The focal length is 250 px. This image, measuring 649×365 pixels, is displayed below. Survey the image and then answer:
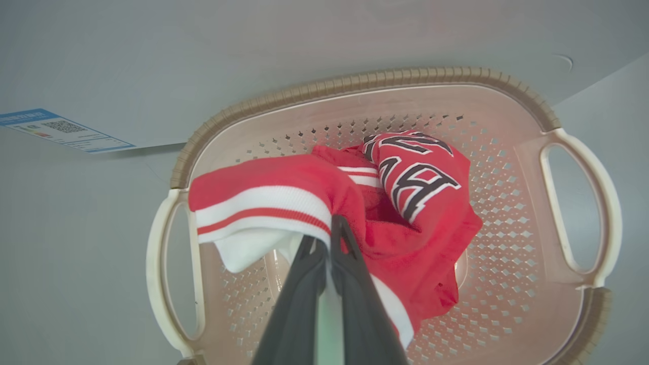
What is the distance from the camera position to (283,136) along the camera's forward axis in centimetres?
17.5

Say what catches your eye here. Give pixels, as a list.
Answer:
- basket (355,81)
- clothes (421,173)

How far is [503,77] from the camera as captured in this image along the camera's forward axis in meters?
0.153
